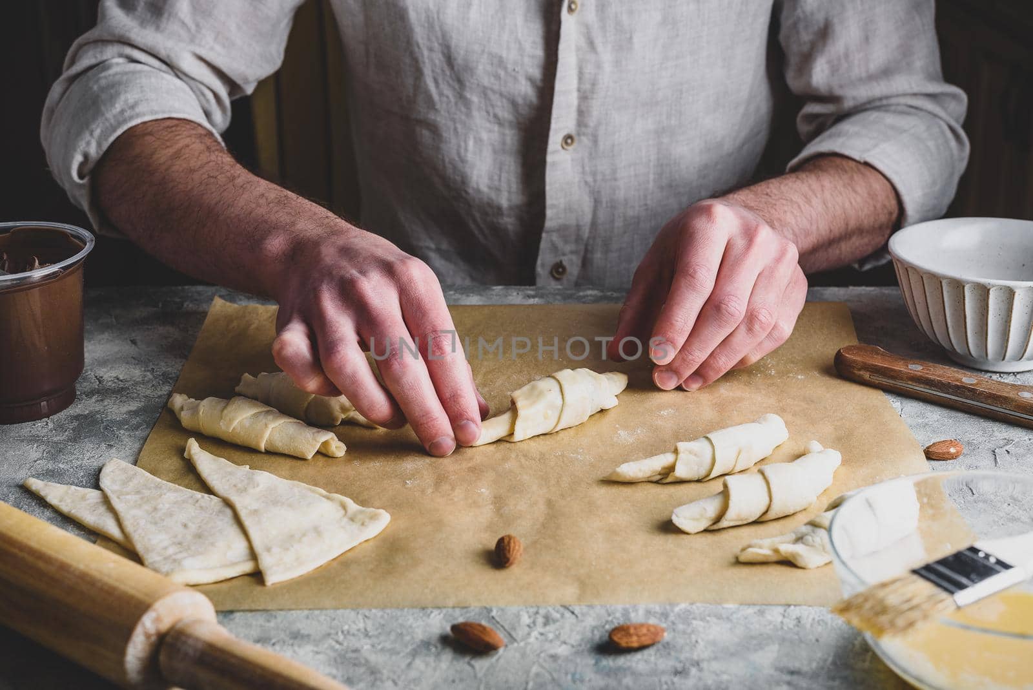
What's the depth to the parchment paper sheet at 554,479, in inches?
Depth: 29 in.
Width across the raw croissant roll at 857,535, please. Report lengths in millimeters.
About 30 mm across.
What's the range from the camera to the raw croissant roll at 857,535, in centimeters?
I'd say 62 cm.
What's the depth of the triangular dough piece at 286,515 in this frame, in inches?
Depth: 28 in.
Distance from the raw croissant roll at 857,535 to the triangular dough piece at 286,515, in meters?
roughly 0.29 m
